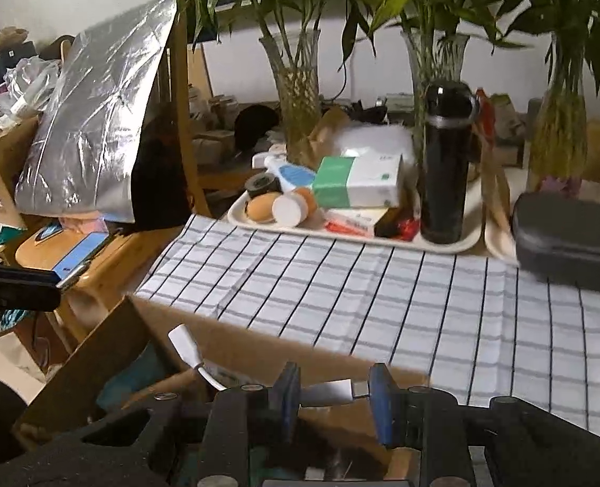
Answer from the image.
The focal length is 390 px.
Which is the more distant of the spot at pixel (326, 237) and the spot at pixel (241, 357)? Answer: The spot at pixel (326, 237), I'd say.
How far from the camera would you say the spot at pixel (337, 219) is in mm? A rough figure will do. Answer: I'd estimate 636 mm.
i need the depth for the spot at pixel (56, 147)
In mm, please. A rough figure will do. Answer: About 833 mm.
